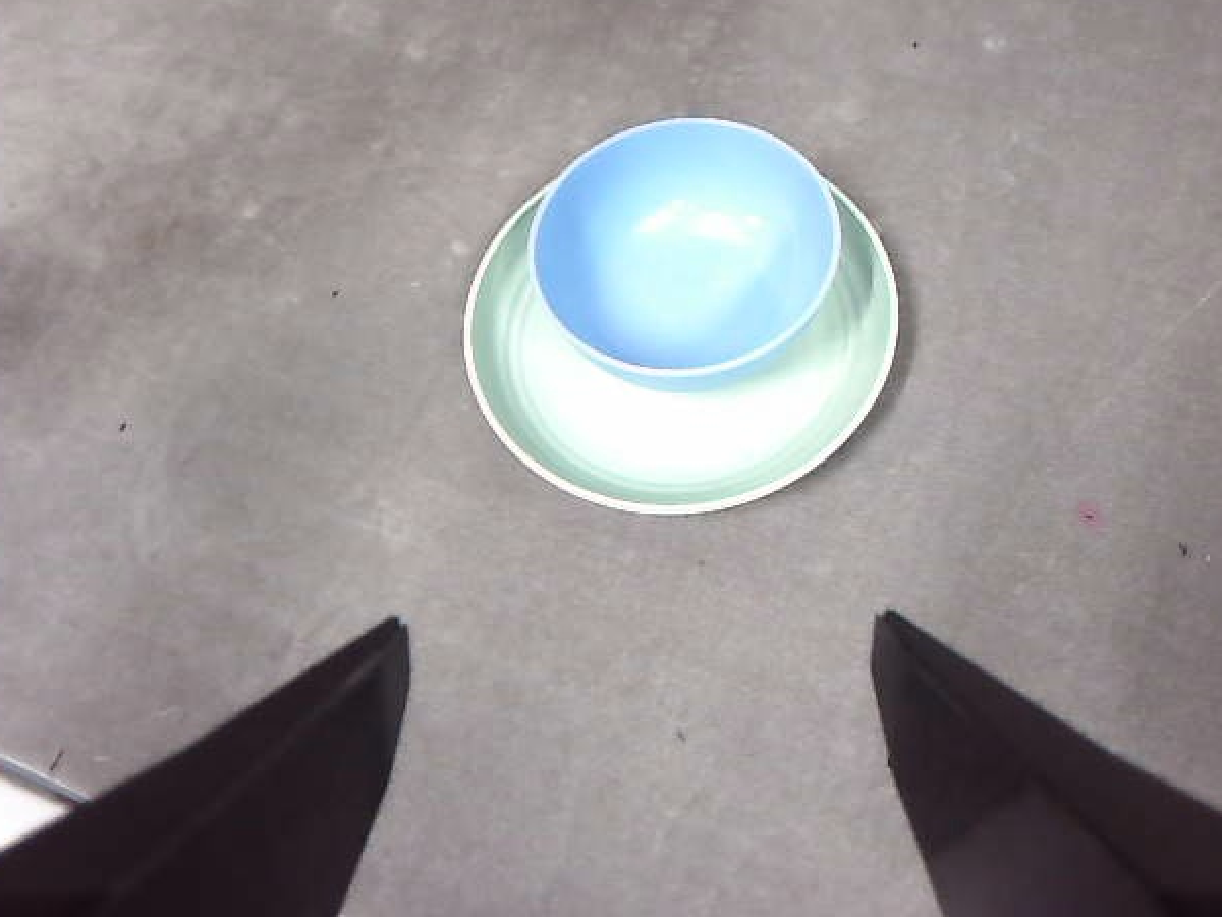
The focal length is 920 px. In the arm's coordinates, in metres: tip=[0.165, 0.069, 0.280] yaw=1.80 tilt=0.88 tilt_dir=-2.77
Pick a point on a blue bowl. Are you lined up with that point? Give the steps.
Blue bowl: pixel (685, 243)
Spot straight below the gripper: (753, 828)
Offset right in the picture ≈ -0.019 m
Offset up in the picture ≈ 0.271 m
Picture right, in the arm's axes = (cos(yaw), sin(yaw)) = (cos(1.80), sin(1.80)) = (-0.227, 0.974)
Picture up, in the arm's axes = (-sin(yaw), cos(yaw)) = (-0.974, -0.227)
Move = offset right * picture right + offset up * picture up = -0.019 * (-0.227, 0.974) + 0.271 * (-0.974, -0.227) = (-0.260, -0.080) m
New position = tip + move = (0.165, 0.069) + (-0.260, -0.080) = (-0.095, -0.011) m
Length of the move = sqrt((-0.260)^2 + (-0.080)^2) = 0.272 m
Lined up (within 0.02 m)? 0.272 >= 0.02, so no
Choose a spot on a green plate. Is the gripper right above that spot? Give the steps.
Green plate: pixel (620, 443)
Spot straight below the gripper: (753, 828)
Offset right in the picture ≈ -0.053 m
Offset up in the picture ≈ 0.162 m
Picture right, in the arm's axes = (cos(yaw), sin(yaw)) = (cos(1.80), sin(1.80)) = (-0.227, 0.974)
Picture up, in the arm's axes = (-sin(yaw), cos(yaw)) = (-0.974, -0.227)
Move = offset right * picture right + offset up * picture up = -0.053 * (-0.227, 0.974) + 0.162 * (-0.974, -0.227) = (-0.146, -0.088) m
New position = tip + move = (0.165, 0.069) + (-0.146, -0.088) = (0.019, -0.019) m
Length of the move = sqrt((-0.146)^2 + (-0.088)^2) = 0.170 m
Lined up (within 0.02 m)? 0.170 >= 0.02, so no
